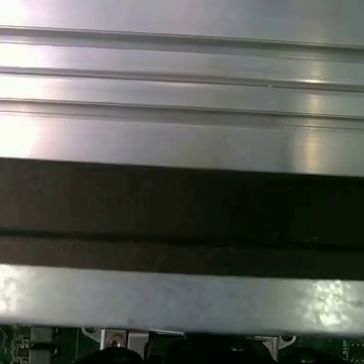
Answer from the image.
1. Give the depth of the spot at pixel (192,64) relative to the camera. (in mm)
221 mm
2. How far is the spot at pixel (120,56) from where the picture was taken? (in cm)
21.9 cm
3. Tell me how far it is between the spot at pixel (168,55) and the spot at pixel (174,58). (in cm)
0.4 cm
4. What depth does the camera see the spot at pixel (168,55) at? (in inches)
8.7 in
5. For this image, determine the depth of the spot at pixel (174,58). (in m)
0.220 m
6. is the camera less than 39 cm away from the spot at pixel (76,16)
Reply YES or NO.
YES
